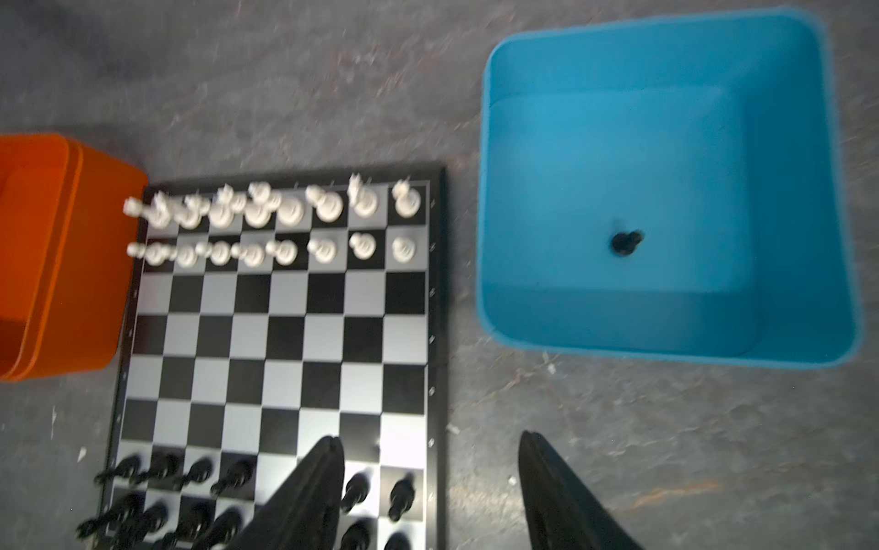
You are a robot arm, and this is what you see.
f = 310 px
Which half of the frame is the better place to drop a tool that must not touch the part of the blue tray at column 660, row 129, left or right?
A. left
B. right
A.

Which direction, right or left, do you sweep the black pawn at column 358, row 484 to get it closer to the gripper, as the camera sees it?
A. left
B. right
B.

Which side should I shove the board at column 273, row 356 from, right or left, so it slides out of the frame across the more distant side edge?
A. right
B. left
B.

